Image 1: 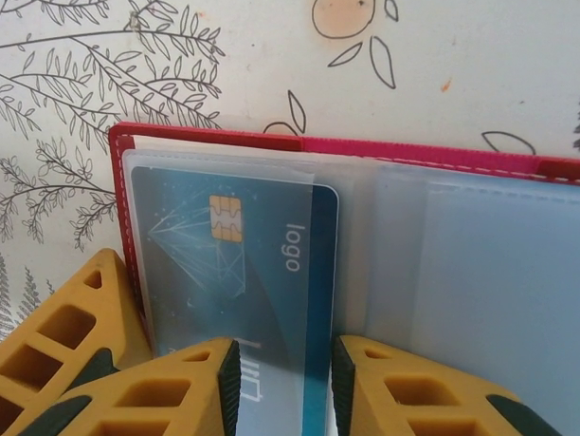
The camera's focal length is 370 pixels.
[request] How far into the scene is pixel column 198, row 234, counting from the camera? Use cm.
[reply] Around 9.3 centimeters.
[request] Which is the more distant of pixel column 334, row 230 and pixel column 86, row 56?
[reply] It's pixel column 86, row 56.
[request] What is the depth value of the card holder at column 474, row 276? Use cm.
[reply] Somewhere near 7.4 centimeters.
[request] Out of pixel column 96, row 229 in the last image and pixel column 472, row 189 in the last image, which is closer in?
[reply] Pixel column 472, row 189 in the last image is closer to the camera.
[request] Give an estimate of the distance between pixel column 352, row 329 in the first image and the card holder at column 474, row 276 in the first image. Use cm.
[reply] Around 3.0 centimeters.
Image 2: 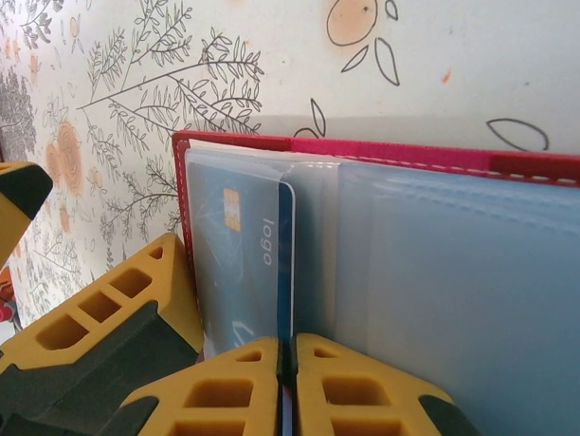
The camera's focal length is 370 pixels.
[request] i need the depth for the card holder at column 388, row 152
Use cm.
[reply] Maybe 7.4 centimeters.
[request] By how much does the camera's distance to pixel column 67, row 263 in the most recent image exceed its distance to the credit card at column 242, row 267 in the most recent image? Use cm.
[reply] About 17.6 centimeters.
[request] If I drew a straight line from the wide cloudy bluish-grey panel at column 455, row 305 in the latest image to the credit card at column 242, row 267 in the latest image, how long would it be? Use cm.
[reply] Roughly 5.8 centimeters in a straight line.
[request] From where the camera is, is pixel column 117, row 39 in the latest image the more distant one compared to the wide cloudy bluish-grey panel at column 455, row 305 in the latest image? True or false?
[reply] true
